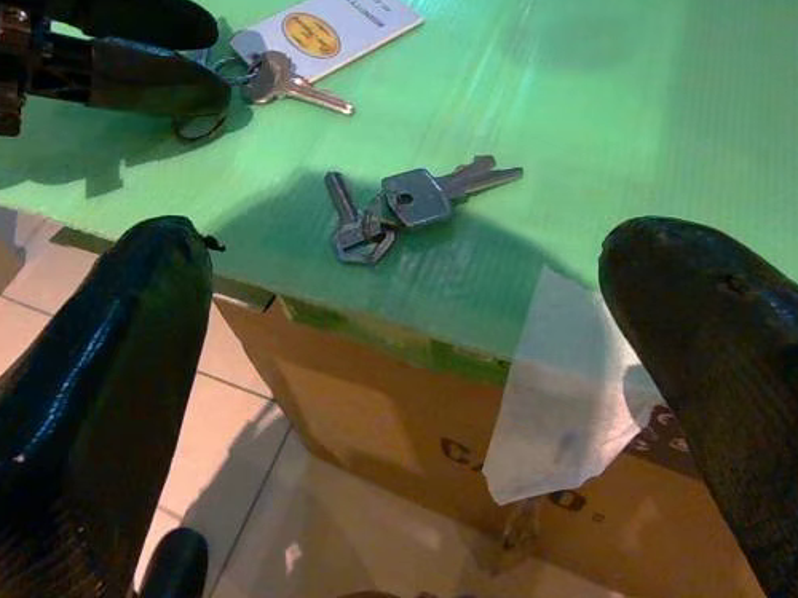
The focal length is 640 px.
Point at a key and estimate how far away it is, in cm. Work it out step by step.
Position in the image: (418, 198)
Edge pixels: (388, 205), (522, 172)
Span in the image = sqrt((522 - 388)^2 + (205 - 172)^2) = 138 px
Physical span: about 5.0 cm
Depth = focal length * physical span / span in the image = 640 * 5.0 / 138 = 23.2 cm
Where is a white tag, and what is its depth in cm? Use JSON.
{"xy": [355, 16], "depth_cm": 29.5}
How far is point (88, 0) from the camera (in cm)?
25.8
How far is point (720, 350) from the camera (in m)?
0.074
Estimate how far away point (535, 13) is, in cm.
28.3
